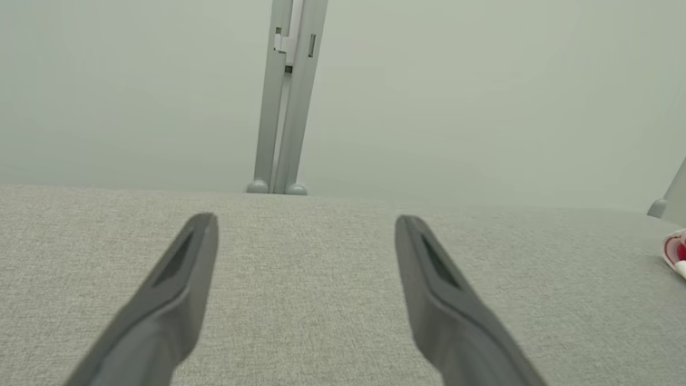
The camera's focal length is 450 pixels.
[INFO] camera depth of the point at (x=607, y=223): 59.5 centimetres.
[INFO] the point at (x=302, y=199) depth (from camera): 47.7 centimetres.
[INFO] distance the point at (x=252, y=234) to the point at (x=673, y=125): 106.6 centimetres.
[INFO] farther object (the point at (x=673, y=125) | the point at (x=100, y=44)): The point at (x=673, y=125).
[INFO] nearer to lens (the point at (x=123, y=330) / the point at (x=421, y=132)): The point at (x=123, y=330).
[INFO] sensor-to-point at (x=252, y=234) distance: 37.6 centimetres.
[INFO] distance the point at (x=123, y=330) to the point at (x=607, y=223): 64.4 centimetres.
